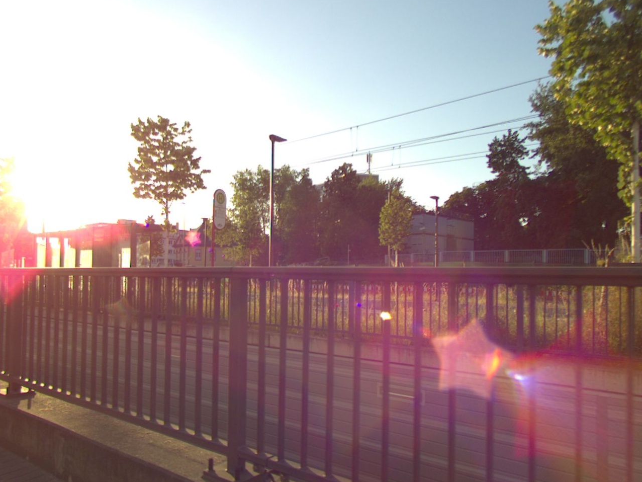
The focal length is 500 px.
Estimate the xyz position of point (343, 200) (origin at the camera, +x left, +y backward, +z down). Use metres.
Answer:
(-3.15, -77.40, -5.91)

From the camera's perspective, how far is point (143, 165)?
12.8 m

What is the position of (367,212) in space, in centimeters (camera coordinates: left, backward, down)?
(-576, -6640, -354)

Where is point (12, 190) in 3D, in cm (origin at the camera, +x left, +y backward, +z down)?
(1202, -1825, -195)

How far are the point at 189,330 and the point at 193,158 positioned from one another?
4.69m

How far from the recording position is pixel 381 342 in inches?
316

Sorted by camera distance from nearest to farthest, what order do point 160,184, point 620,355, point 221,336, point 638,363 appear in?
point 620,355, point 638,363, point 221,336, point 160,184

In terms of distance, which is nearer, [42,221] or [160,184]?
[160,184]

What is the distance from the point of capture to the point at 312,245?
7952cm

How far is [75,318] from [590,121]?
39.1 feet

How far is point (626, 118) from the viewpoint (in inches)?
310

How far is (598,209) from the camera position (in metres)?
43.2

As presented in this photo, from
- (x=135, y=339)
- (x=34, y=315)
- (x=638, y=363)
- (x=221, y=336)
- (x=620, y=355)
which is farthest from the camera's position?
(x=34, y=315)

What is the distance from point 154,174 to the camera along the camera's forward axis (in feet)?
41.2

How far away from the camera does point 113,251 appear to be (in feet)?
54.9

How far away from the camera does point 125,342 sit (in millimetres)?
11030

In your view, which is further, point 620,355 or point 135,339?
point 135,339

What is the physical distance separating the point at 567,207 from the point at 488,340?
43.4 meters

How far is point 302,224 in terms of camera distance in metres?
78.0

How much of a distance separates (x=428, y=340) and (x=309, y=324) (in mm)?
2168

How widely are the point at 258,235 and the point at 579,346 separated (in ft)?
80.8

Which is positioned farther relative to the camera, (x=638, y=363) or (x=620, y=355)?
(x=638, y=363)

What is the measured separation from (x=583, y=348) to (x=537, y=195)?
40490mm
